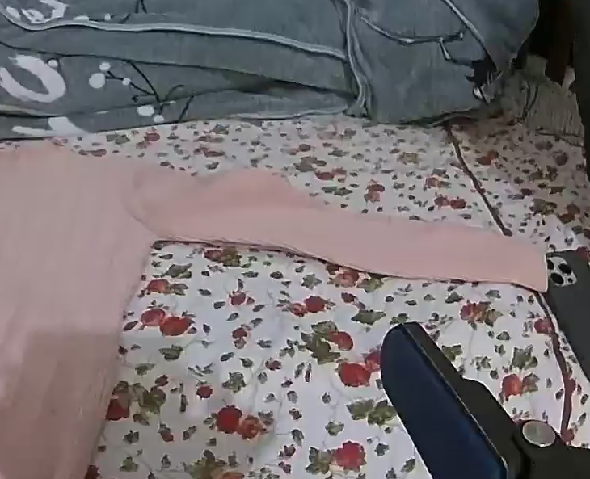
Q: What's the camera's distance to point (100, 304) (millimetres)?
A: 379 mm
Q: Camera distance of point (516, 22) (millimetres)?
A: 666 mm
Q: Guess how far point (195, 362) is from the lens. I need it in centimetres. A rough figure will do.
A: 35 cm
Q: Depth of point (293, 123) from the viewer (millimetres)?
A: 688 mm
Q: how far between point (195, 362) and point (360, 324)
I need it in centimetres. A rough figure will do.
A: 13 cm
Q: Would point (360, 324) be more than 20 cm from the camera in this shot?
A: yep
